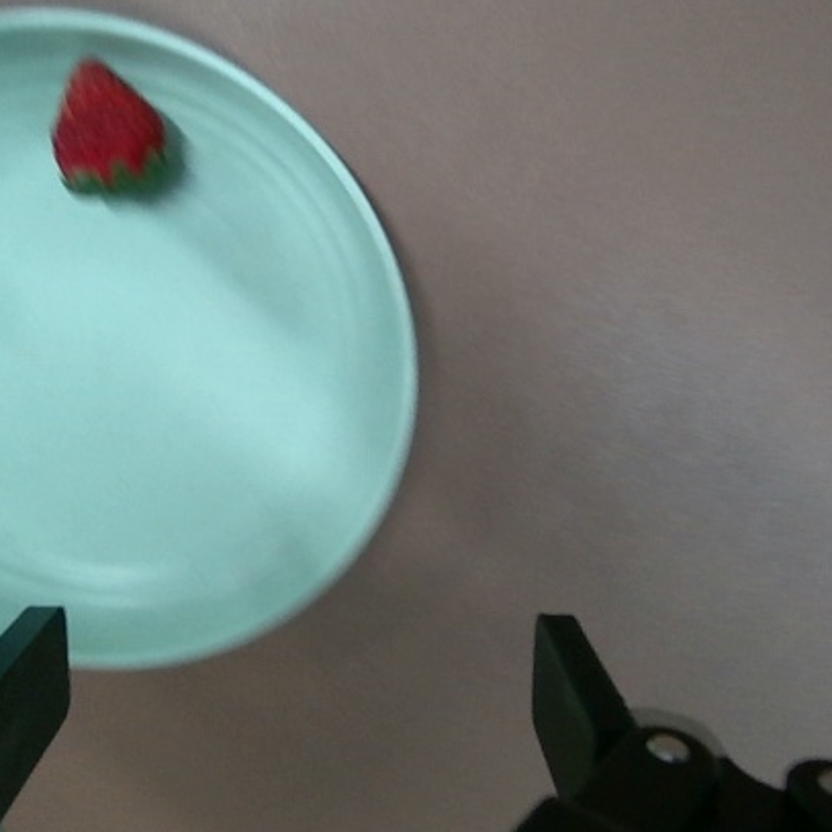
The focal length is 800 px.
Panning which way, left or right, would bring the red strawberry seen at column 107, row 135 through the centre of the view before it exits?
left

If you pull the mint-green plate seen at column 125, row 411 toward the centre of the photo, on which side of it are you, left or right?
right

